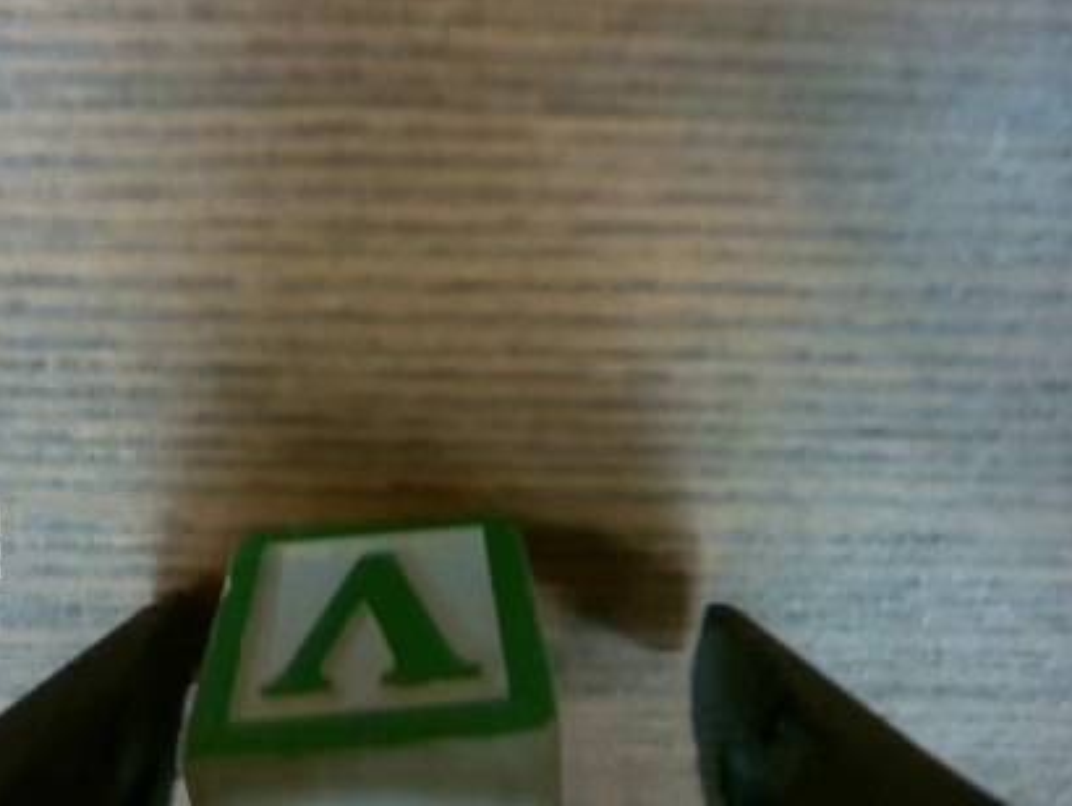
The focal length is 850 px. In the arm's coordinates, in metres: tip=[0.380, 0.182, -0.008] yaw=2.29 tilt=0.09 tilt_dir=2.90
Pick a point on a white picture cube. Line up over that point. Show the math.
White picture cube: at (377, 689)
Where the gripper would land: (438, 626)
Offset right in the picture: about -0.006 m
Offset up in the picture: about 0.012 m, after correcting for the viewing angle (in raw pixels, the point is below the landing spot)
Picture right, in the arm's axes = (cos(yaw), sin(yaw)) = (cos(2.29), sin(2.29)) = (-0.659, 0.752)
Picture up, in the arm's axes = (-sin(yaw), cos(yaw)) = (-0.752, -0.659)
Move = offset right * picture right + offset up * picture up = -0.006 * (-0.659, 0.752) + 0.012 * (-0.752, -0.659) = (-0.005, -0.012) m
New position = tip + move = (0.380, 0.182) + (-0.005, -0.012) = (0.375, 0.170) m
Length of the move = sqrt((-0.005)^2 + (-0.012)^2) = 0.013 m
Lined up before moving (within 0.02 m)? 0.013 < 0.02, so yes
